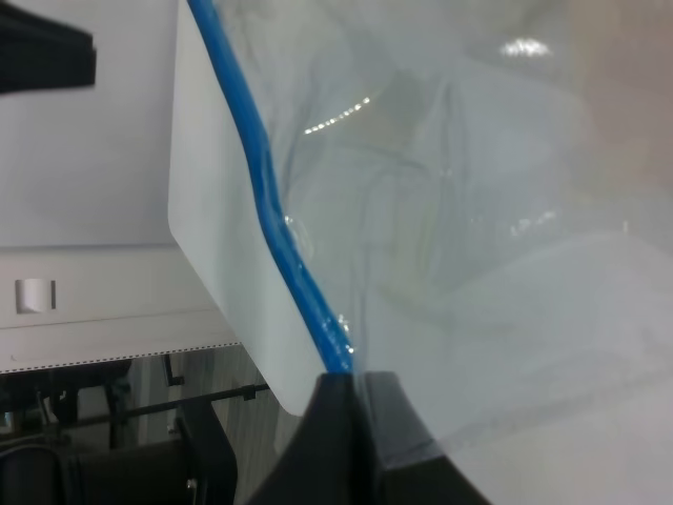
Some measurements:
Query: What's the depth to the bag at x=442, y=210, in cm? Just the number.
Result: 33.9
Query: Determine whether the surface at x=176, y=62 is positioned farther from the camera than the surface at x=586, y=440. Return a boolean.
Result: true
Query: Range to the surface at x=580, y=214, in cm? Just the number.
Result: 26.6
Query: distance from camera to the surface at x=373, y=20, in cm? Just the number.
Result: 37.7
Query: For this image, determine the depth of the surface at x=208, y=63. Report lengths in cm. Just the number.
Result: 59.5
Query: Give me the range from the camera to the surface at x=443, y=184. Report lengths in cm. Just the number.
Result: 33.7
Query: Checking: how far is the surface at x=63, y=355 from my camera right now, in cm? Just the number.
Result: 126.0
